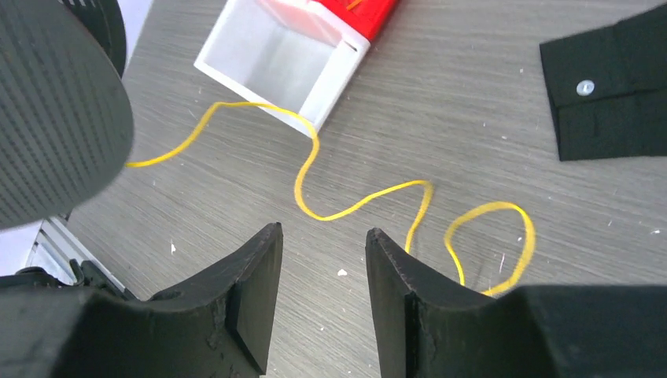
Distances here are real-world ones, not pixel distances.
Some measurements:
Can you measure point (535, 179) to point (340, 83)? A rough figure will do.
~209 mm
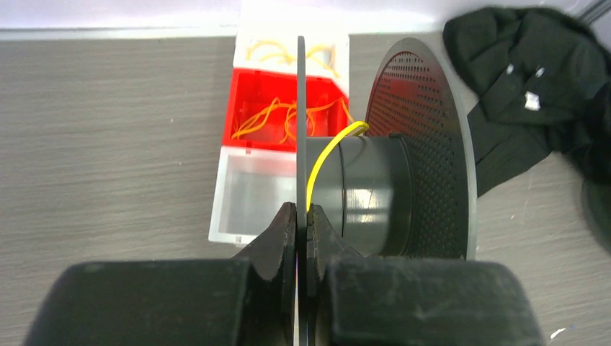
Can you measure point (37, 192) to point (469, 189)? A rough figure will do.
~534 mm
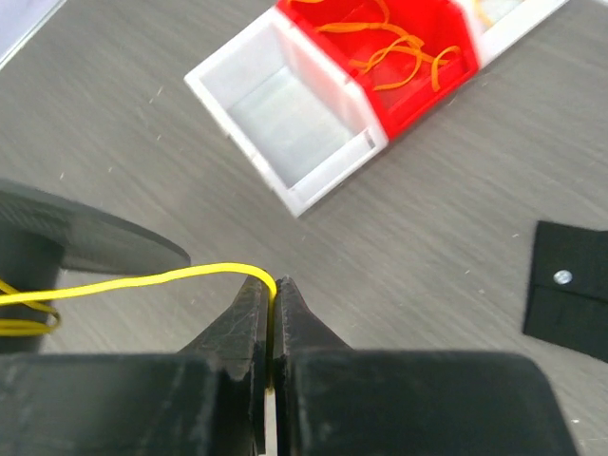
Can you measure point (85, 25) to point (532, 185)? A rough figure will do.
~612 mm
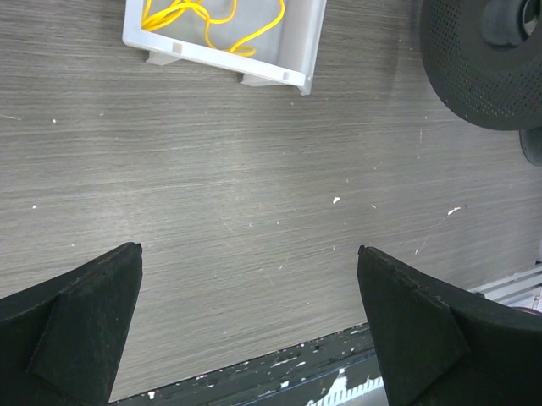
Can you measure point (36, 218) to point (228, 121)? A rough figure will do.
~191 mm
